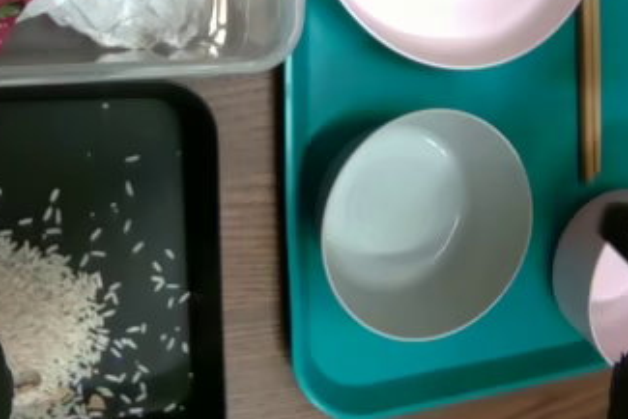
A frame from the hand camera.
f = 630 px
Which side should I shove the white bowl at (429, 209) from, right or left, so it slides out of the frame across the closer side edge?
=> left
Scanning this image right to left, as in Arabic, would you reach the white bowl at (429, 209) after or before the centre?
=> before
